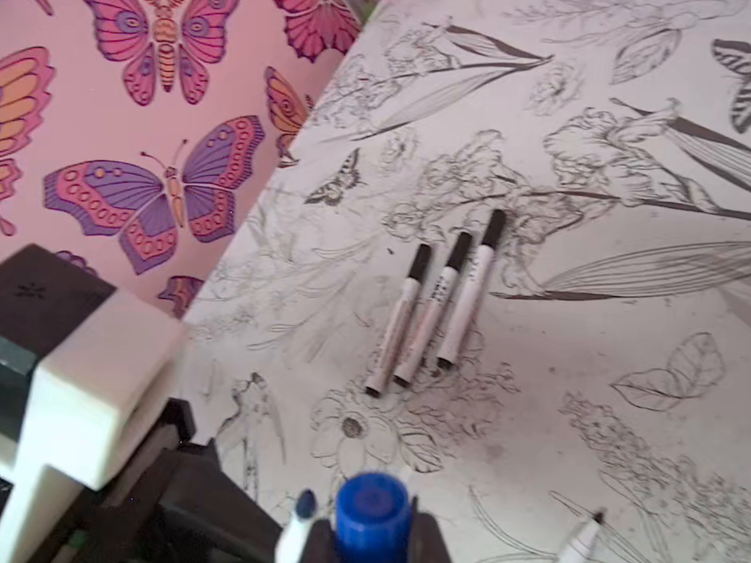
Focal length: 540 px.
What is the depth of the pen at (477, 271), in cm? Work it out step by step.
Real size ≈ 13.8 cm
Edge pixels: (442, 369), (500, 209)
Apparent size = √((500 − 442)² + (369 − 209)²) = 170 px
Distance from the camera = focal length × real size ÷ apparent size = 540 × 13.8 ÷ 170 = 43.8 cm
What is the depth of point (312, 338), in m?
0.533
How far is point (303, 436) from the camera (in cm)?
47.8
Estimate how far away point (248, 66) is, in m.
0.760
